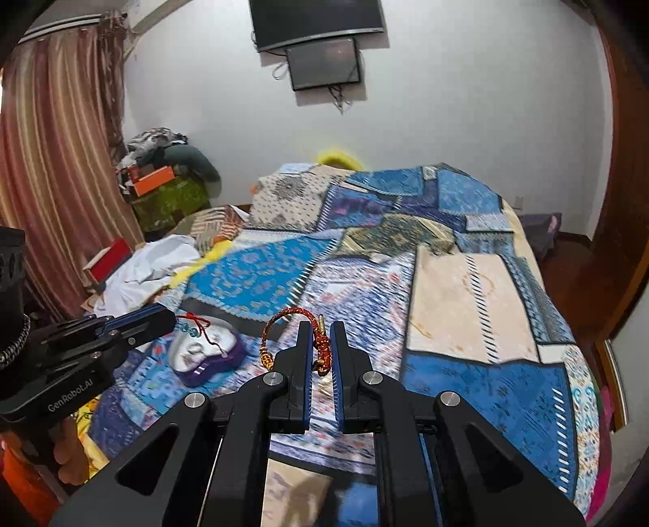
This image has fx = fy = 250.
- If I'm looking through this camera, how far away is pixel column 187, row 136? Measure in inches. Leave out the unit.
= 60.6
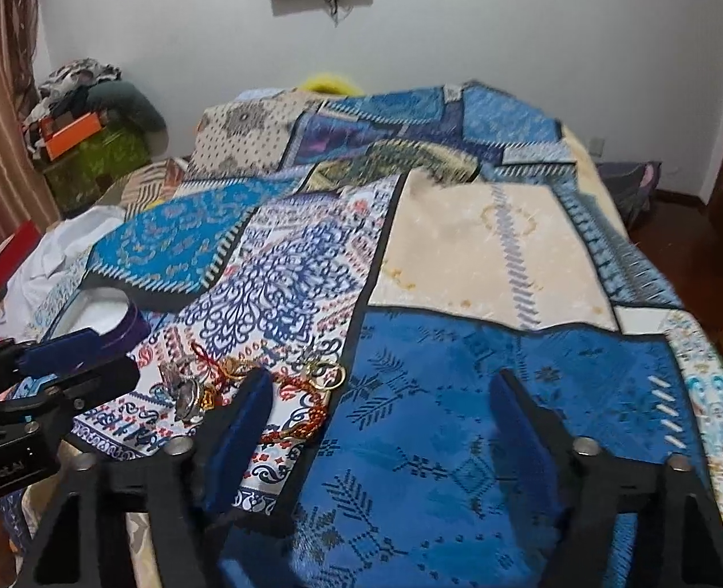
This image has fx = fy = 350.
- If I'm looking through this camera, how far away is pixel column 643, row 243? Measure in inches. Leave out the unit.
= 46.3
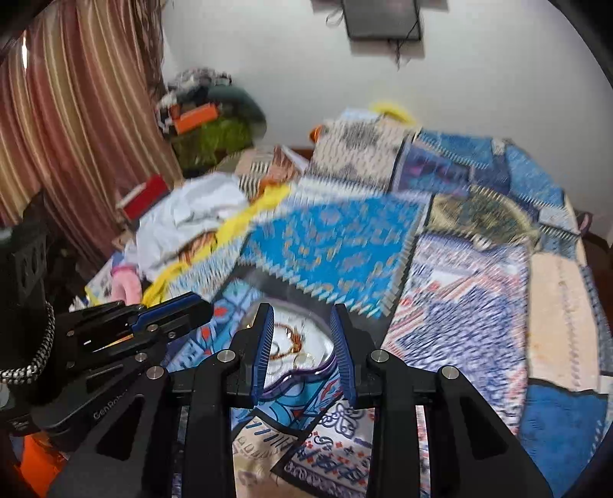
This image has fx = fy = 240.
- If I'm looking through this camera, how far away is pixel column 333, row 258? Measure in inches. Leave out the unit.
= 12.0
